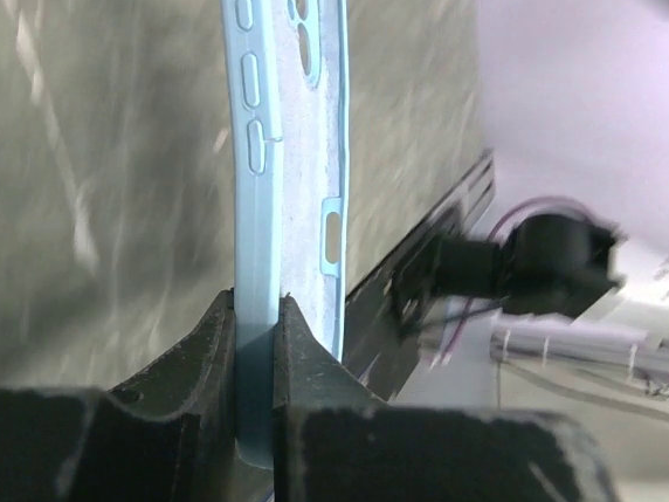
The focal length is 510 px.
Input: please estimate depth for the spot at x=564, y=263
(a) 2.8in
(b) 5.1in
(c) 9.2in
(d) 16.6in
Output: (d)
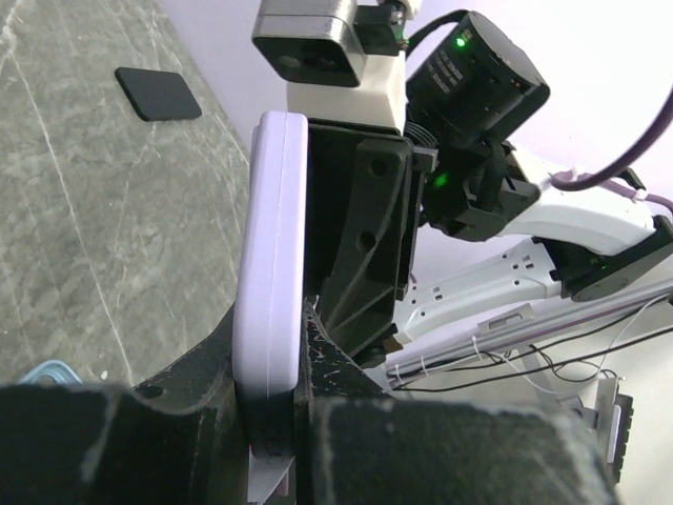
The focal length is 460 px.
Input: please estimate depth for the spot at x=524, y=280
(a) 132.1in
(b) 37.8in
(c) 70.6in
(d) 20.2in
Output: (d)
